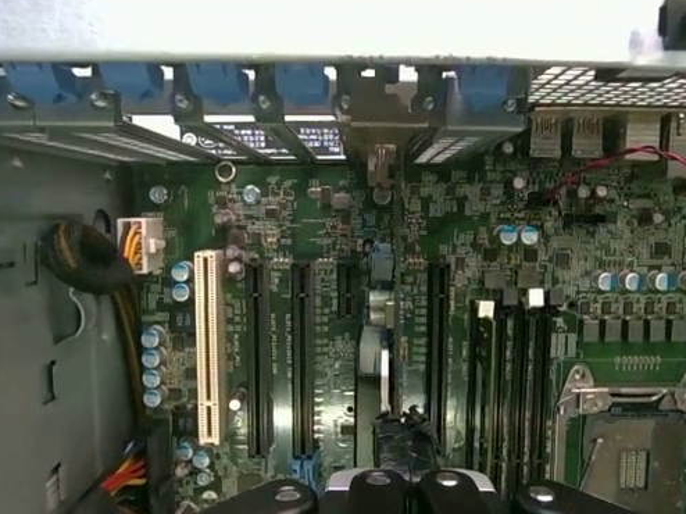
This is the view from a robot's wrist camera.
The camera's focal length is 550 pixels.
range to the spot at [9, 339]: 175 mm
the spot at [320, 420] range from camera: 254 mm
the spot at [258, 82] camera distance: 135 mm
the spot at [260, 156] range from camera: 224 mm
the spot at [131, 238] distance from lens: 224 mm
the spot at [185, 448] ↔ the spot at [260, 156] distance: 136 mm
the spot at [185, 448] camera distance: 251 mm
distance the spot at [131, 238] to the spot at [100, 481]: 95 mm
